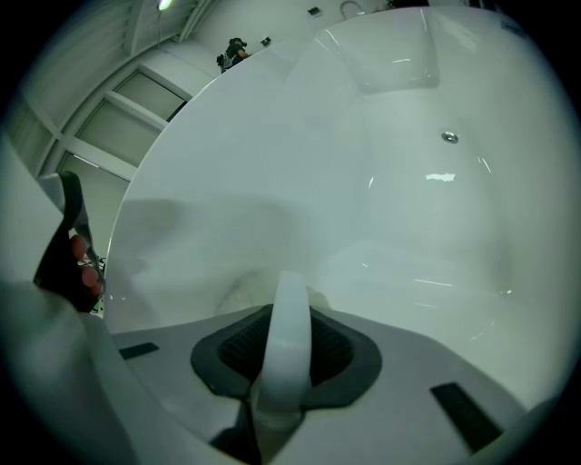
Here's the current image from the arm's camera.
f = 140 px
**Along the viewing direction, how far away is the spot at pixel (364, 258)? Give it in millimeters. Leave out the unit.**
319

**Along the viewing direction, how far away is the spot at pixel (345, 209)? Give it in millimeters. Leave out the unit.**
373

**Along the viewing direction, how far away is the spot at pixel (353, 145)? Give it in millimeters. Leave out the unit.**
423

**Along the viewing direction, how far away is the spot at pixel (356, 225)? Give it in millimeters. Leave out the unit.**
357

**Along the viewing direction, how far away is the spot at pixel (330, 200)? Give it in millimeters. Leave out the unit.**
368

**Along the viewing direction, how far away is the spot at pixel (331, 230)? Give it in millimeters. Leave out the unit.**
352

